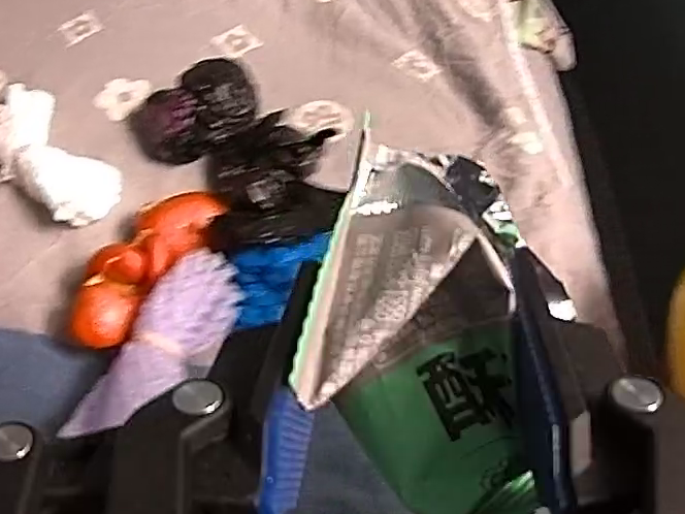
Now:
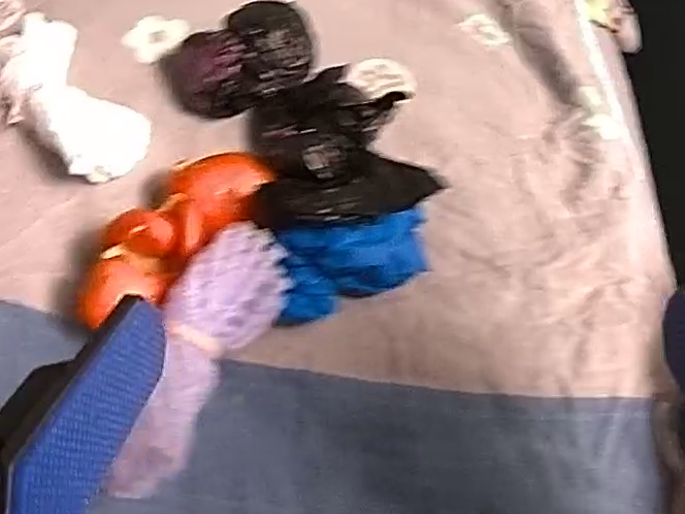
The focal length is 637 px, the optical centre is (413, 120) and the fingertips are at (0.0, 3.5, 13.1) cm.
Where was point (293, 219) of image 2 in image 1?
[242, 243]
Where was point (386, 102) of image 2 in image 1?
[318, 139]
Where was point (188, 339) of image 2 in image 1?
[157, 345]
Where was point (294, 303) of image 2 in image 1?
[245, 314]
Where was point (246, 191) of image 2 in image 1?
[203, 223]
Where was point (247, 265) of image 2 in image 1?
[203, 283]
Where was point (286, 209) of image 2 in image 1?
[236, 235]
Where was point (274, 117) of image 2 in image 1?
[227, 159]
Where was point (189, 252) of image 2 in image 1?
[156, 276]
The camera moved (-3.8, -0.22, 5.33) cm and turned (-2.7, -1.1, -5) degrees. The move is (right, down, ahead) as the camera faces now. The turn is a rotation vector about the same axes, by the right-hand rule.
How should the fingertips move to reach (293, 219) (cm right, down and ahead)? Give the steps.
Same point in image 1: (242, 243)
Lens distortion: too large to triangulate
Depth ≈ 29.9 cm
Right of the camera ≈ -5.8 cm
Down from the camera ≈ 4.7 cm
From the fingertips = (right, down, depth) − fingertips = (-5.8, 4.7, 29.9) − (0.0, 3.5, 13.1) = (-5.8, 1.2, 16.8) cm
Is that point where the fingertips would close? no
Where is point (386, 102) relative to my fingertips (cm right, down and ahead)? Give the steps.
Same point in image 1: (318, 139)
Lens distortion: small
Without the rotation = (318, 139) rotated by (2.7, 1.1, 5) degrees = (330, 101)
Shift in x = 330 − 386 = -56 px
Pixels from centre = 330 − 413 = -83 px
Depth = (focal length × move right − pixels from centre × move ahead) / shift = (637 × (-3.8) − (-83) × 5.33) / (-56) = (-2420.6 − (-442.39)) / (-56) = -1978.21 / (-56) = 35.3 cm
Right of the camera = (x − centre x) × depth / focal length = (386 − 413) × 35.3 / 637 = -1.5 cm
Down from the camera = (y − centre y) × depth / focal length = (102 − 120) × 35.3 / 637 = -1.0 cm
From the fingertips = (right, down, depth) − fingertips = (-1.5, -1.0, 35.3) − (0.0, 3.5, 13.1) = (-1.5, -4.5, 22.2) cm
Is that point where the fingertips would close? no
